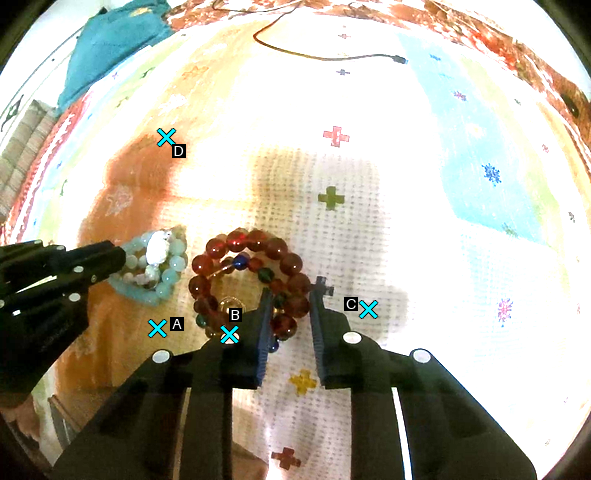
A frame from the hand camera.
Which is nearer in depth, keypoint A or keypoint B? Comparing keypoint A with keypoint B, the nearer to the camera is keypoint B.
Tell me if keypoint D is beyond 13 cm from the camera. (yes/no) Yes
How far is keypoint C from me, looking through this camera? Relative to the camera, keypoint C sits at a depth of 11.9 cm.
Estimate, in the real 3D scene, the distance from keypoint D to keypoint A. The distance of keypoint D from keypoint A is about 17.1 cm.
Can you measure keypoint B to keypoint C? The direct distance between keypoint B and keypoint C works out to 7.7 cm.
